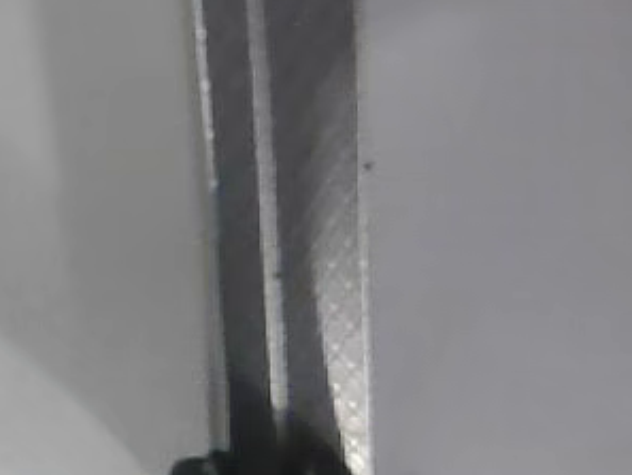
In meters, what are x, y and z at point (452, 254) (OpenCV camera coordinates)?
(0.014, 0.002, 0.109)

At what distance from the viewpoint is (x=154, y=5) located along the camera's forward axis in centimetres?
9.8

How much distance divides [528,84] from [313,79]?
0.022 m

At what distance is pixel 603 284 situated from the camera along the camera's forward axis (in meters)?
0.115

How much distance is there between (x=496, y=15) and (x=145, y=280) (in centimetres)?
4.4

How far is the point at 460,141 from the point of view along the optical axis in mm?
105

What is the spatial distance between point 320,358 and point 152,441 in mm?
23

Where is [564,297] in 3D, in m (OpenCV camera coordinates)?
(0.027, 0.006, 0.115)

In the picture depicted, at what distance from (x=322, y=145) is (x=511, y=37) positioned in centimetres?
2.1

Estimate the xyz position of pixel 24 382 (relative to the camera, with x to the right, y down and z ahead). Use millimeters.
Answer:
(-32, 16, 113)

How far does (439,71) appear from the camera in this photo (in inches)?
4.01

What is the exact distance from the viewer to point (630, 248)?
114 mm

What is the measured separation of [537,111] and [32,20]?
0.050 meters

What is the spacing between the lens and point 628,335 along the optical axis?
118mm

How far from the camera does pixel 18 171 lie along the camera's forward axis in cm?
10.5

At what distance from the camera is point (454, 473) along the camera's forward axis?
4.67 inches

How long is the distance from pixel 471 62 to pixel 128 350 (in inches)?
1.85

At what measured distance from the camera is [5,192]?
105 mm
